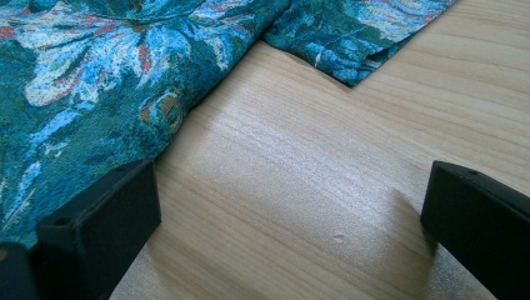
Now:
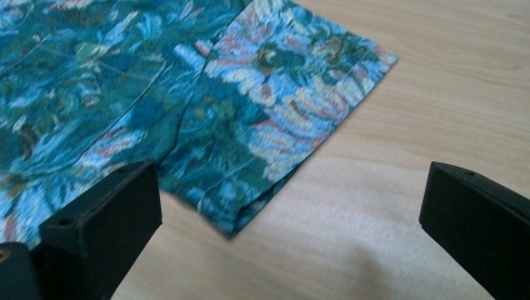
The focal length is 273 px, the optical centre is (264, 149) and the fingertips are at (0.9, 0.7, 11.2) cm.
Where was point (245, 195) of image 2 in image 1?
[368, 48]
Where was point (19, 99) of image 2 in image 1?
out of view
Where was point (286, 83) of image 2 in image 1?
out of view
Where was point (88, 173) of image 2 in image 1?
[206, 21]
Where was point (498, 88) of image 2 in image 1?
out of view
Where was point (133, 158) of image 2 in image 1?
[251, 10]
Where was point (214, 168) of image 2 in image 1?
[326, 32]
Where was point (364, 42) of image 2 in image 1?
out of view
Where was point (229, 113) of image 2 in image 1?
out of view
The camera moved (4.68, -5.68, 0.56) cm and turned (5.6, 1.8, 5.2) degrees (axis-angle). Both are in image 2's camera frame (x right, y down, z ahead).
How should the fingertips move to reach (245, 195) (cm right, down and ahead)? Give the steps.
In image 1: (368, 48)
Lens distortion: small
With the camera's turn undone = (368, 48) rotated by (-5.6, -1.8, -5.2) degrees = (347, 70)
Parallax in y = 70 − 195 = -125 px
Pixels from centre = 70 − 149 = -79 px
Depth = (focal length × move down − pixels from centre × move ahead) ÷ parallax = (273 × (-5.68) − (-79) × 0.56) ÷ (-125) = (-1550.64 − (-44.24)) ÷ (-125) = -1506.4 ÷ (-125) = 12.1 cm
Right of the camera = (x − centre x) × depth ÷ focal length = (245 − 264) × 12.1 ÷ 273 = -0.8 cm
Down from the camera = (y − centre y) × depth ÷ focal length = (195 − 149) × 12.1 ÷ 273 = 2.0 cm
From the fingertips = (right, down, depth) − fingertips = (-0.8, 2.0, 12.1) − (0.9, 0.7, 11.2) = (-1.7, 1.3, 0.9) cm
Between the fingers? maybe
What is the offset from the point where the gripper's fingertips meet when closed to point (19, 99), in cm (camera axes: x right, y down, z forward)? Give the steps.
In image 1: out of view, so can't triangulate
Depth by eye ≈ 16.3 cm
Right of the camera ≈ -14.8 cm
Down from the camera ≈ -3.1 cm
From the fingertips = (right, down, depth) − fingertips = (-14.8, -3.1, 16.3) − (0.9, 0.7, 11.2) = (-15.7, -3.8, 5.1) cm
Between the fingers? no
